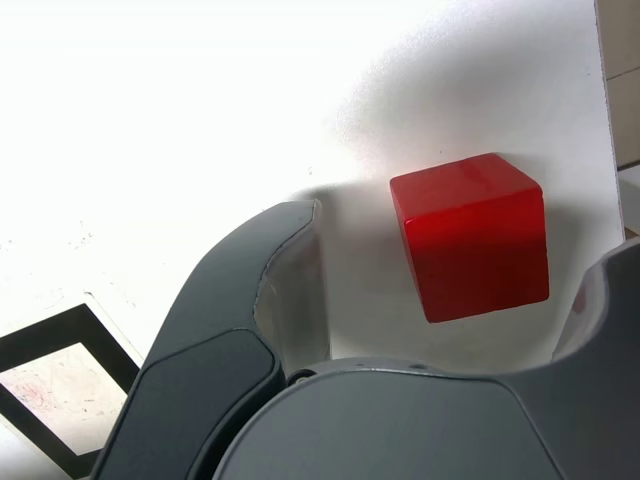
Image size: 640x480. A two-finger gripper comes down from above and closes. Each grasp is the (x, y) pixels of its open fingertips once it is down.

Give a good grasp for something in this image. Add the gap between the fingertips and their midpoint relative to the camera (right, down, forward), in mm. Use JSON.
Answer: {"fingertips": [[368, 236], [545, 202]], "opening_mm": 65, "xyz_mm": [51, -8, 144]}

